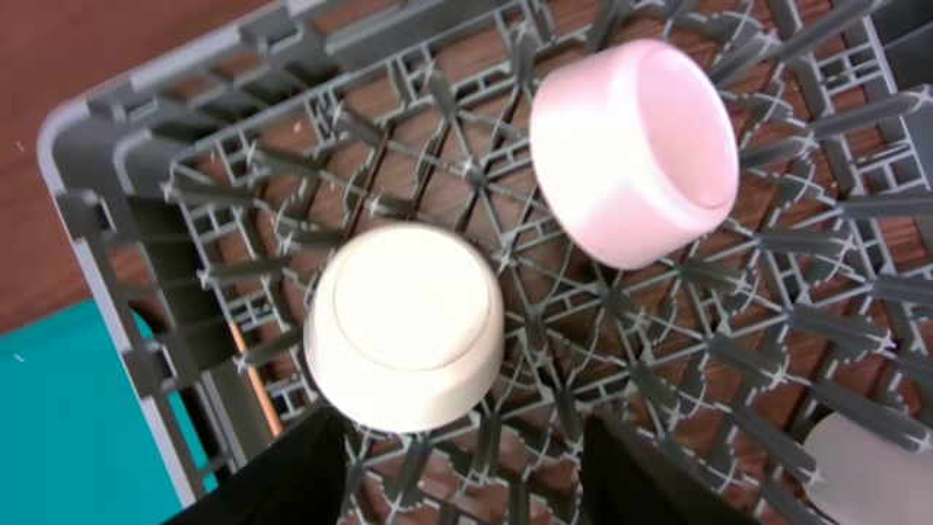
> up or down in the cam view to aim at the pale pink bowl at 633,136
Go up.
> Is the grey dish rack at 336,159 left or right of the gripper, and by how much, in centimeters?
Close to 9.2 cm left.
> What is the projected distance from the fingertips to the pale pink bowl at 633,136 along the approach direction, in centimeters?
Approx. 13.2 cm.
